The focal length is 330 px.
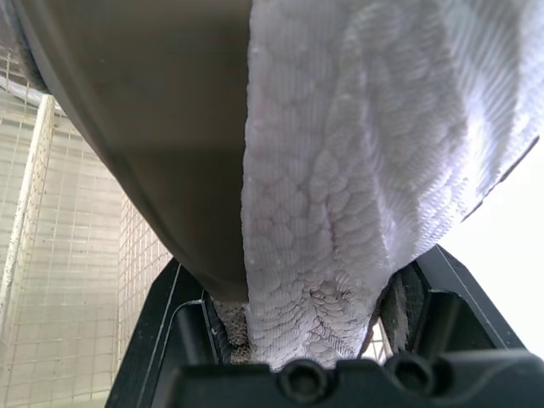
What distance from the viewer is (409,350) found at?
72 mm

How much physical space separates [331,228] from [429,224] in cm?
1.9

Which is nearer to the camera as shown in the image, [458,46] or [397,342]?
[458,46]

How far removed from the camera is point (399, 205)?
0.192 ft

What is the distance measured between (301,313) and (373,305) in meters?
0.017

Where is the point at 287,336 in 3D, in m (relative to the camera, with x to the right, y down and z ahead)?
(0.003, 0.031, 0.078)

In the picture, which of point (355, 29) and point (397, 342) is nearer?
point (355, 29)

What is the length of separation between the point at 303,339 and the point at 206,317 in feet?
0.086

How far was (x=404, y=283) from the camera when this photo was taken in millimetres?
72

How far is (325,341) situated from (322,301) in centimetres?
1.7

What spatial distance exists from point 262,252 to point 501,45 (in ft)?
0.181

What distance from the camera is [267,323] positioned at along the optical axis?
74mm

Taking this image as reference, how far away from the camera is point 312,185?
0.187 ft

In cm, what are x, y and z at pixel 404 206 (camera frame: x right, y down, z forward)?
(2.3, 0.0, 5.9)

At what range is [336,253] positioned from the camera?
0.206ft

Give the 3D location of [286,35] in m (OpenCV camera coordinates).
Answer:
(0.002, -0.028, 0.055)

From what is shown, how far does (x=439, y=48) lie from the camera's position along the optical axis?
0.182ft

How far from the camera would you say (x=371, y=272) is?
6.6 centimetres

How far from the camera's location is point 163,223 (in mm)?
62

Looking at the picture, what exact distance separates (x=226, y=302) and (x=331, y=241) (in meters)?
0.027
